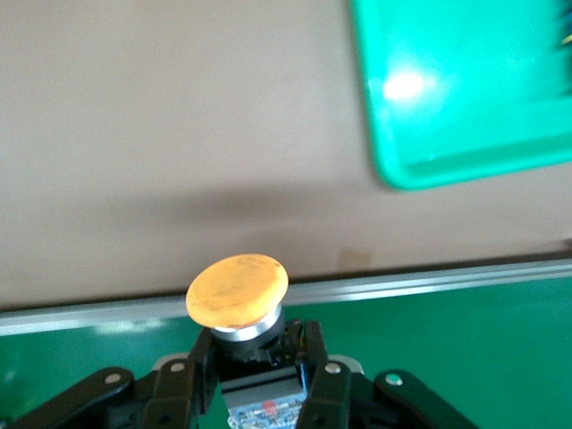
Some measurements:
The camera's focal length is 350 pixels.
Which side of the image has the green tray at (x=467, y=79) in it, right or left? right
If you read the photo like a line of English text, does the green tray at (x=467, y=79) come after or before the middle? after
